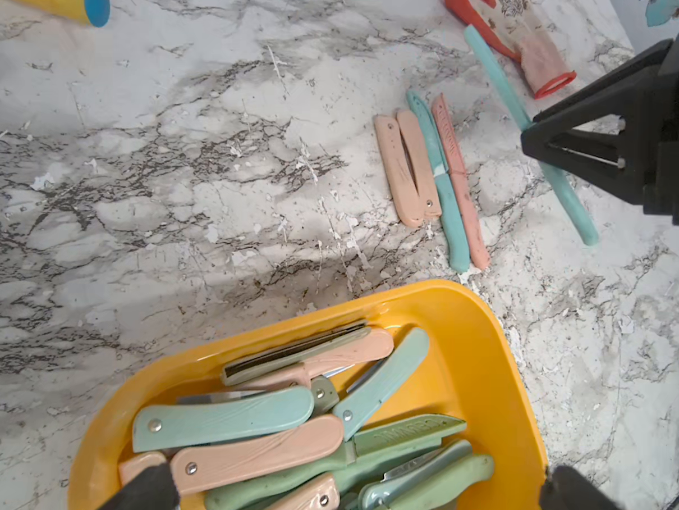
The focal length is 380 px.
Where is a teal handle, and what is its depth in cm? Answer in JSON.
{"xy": [449, 204], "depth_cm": 34.4}
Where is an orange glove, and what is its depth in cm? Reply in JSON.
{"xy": [490, 3], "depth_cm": 44.3}
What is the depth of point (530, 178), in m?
0.41
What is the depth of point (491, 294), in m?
0.35
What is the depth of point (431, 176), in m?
0.34
